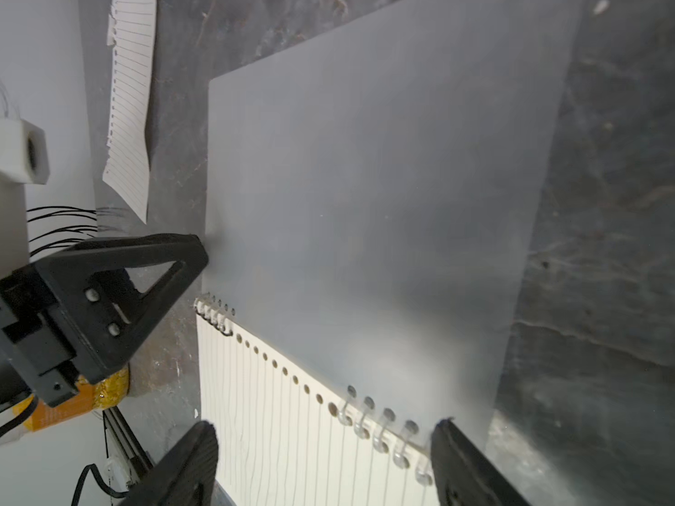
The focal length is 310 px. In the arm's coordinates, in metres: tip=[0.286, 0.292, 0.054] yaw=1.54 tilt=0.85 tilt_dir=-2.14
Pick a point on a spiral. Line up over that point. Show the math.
Spiral: pixel (380, 442)
Where the gripper would land: (401, 386)
Gap right in the image: about -0.008 m
Gap up in the image: about -0.025 m
Image right, in the arm's axes = (cos(yaw), sin(yaw)) = (cos(1.54), sin(1.54)) = (0.031, 1.000)
Image up, in the arm's axes = (-sin(yaw), cos(yaw)) = (-1.000, 0.031)
Move = gap right * image right + gap up * image up = -0.008 * (0.031, 1.000) + (-0.025) * (-1.000, 0.031) = (0.025, -0.009) m
Goal = tip + move = (0.286, 0.292) + (0.025, -0.009) = (0.311, 0.283) m
Distance to move = sqrt(0.025^2 + (-0.009)^2) = 0.027 m
Lined up to begin with (within 0.02 m)? 0.027 >= 0.02, so no
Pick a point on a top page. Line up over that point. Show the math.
Top page: pixel (299, 453)
Where the gripper would land: (401, 386)
Gap right in the image: about -0.064 m
Gap up in the image: about -0.058 m
Image right, in the arm's axes = (cos(yaw), sin(yaw)) = (cos(1.54), sin(1.54)) = (0.031, 1.000)
Image up, in the arm's axes = (-sin(yaw), cos(yaw)) = (-1.000, 0.031)
Move = gap right * image right + gap up * image up = -0.064 * (0.031, 1.000) + (-0.058) * (-1.000, 0.031) = (0.056, -0.066) m
Goal = tip + move = (0.286, 0.292) + (0.056, -0.066) = (0.342, 0.226) m
Distance to move = sqrt(0.056^2 + (-0.066)^2) = 0.087 m
Lined up to begin with (within 0.02 m)? 0.087 >= 0.02, so no
